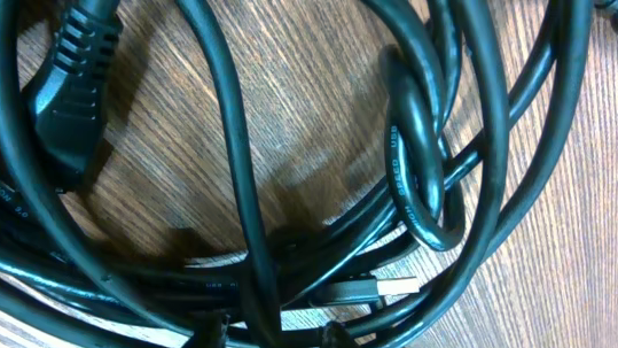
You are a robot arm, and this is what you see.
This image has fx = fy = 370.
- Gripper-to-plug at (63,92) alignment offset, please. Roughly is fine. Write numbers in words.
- left thirty-seven millimetres; up sixty-two millimetres
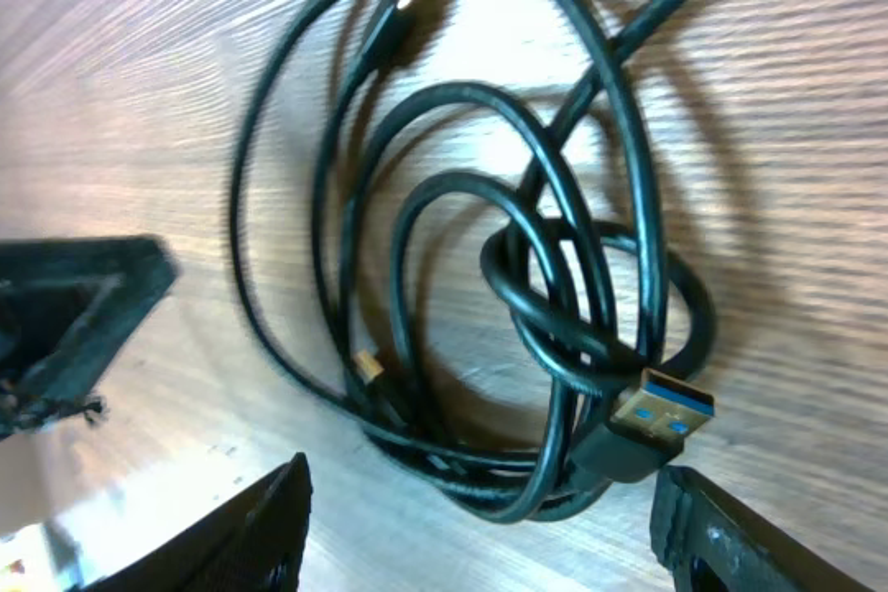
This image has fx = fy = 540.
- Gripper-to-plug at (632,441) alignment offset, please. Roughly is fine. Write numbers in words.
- right twenty-six millimetres; up six millimetres
